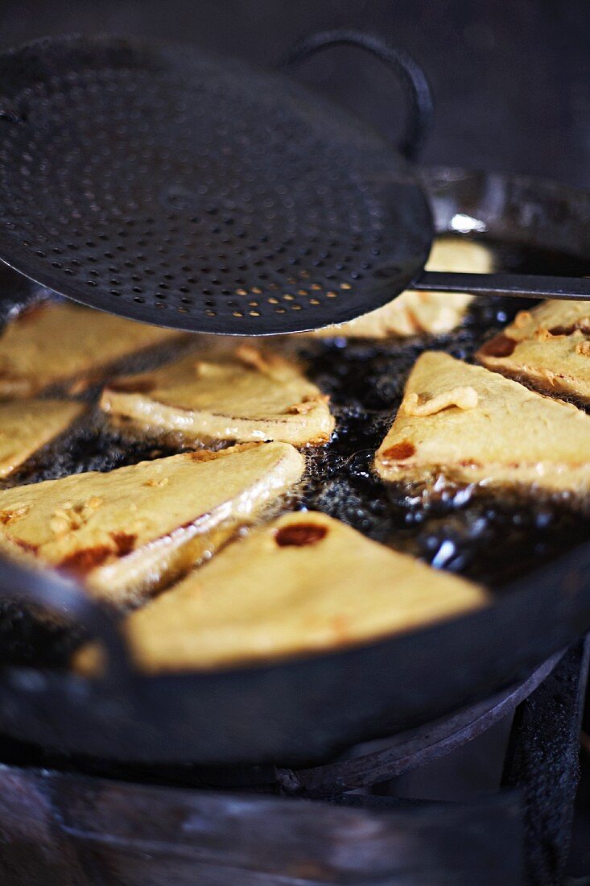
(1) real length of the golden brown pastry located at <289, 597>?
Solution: approx. 5.2 in
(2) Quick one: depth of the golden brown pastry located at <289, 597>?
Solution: approx. 15.8 in
